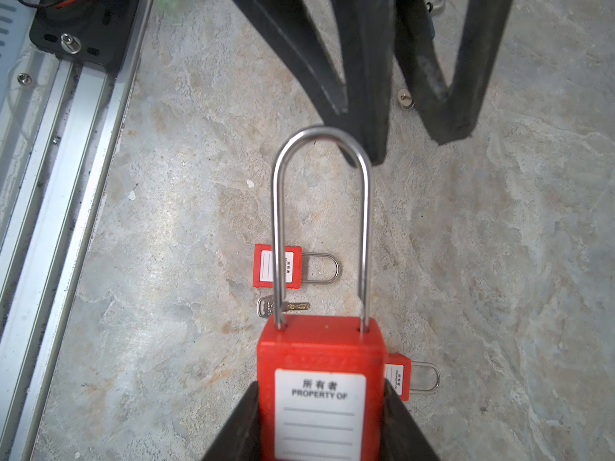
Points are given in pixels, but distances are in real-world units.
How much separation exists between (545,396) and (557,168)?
0.890 ft

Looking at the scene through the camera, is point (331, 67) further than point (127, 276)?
No

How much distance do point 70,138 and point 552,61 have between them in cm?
58.2

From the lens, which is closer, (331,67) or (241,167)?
(331,67)

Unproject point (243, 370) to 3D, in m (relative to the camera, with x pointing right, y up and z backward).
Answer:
(-0.063, -0.128, -0.247)

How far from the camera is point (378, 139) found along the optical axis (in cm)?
7.1

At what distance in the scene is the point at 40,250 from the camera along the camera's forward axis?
23.5 cm

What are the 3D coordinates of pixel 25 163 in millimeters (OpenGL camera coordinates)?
(-253, 57, -243)

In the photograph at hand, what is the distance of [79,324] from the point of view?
23.3cm

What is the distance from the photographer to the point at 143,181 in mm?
258

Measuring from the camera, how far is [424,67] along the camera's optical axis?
0.305 ft

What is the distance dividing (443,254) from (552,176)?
19.1 centimetres

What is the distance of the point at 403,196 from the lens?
0.300 m

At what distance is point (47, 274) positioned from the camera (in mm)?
234

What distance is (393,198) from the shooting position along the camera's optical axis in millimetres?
298

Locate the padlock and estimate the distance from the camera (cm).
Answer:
[317, 347], 7.1 cm

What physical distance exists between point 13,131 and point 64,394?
0.735 ft

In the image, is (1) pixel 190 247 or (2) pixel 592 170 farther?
(2) pixel 592 170
